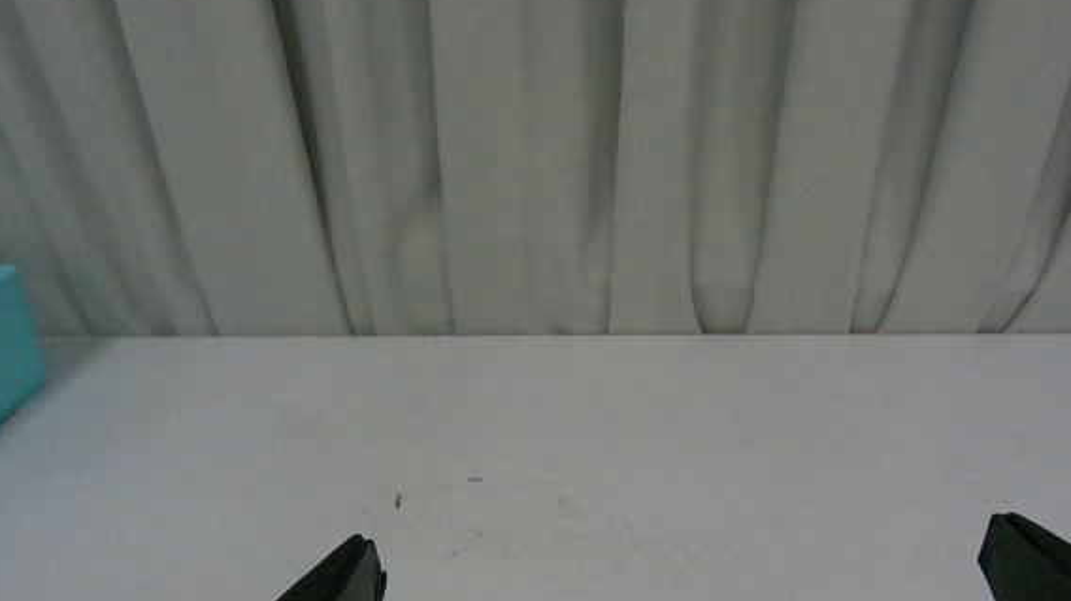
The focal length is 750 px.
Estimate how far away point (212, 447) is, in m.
0.56
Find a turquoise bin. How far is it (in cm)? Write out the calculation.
Pixel: (6, 347)
Edges: (16, 270), (16, 409)
Span in the image = 409 - 270 = 139 px
True span ~ 11.0 cm
Depth = focal length * true span / span in the image = 750 * 11.0 / 139 = 59.4 cm
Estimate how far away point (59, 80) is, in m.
0.54
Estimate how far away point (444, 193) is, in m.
0.58
